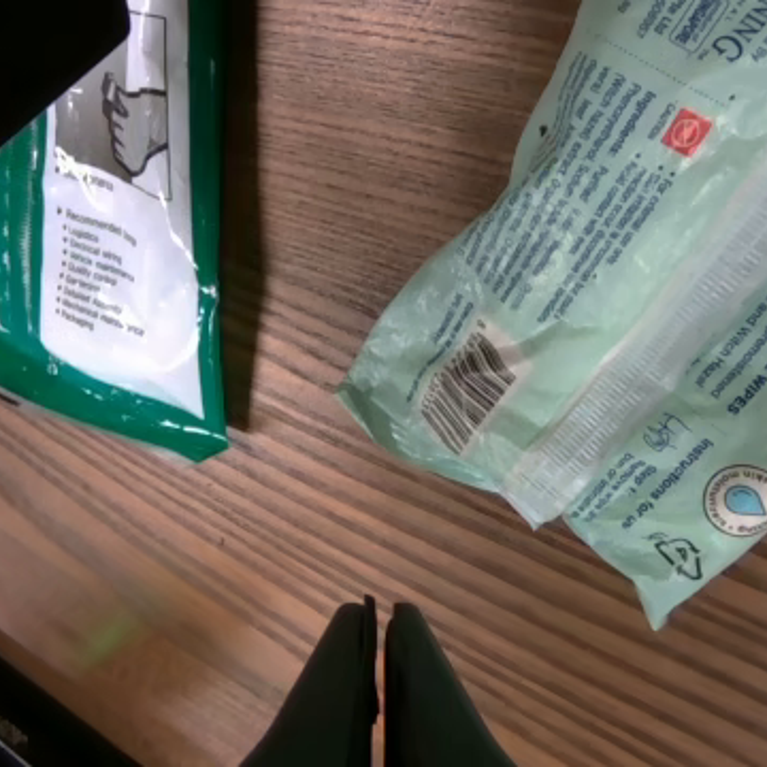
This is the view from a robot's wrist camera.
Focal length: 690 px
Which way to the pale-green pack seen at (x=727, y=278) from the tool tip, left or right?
right
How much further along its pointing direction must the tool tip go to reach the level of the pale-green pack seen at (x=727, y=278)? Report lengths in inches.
1.1
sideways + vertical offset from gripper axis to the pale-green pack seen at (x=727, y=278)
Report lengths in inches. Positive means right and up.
2.0, 1.7
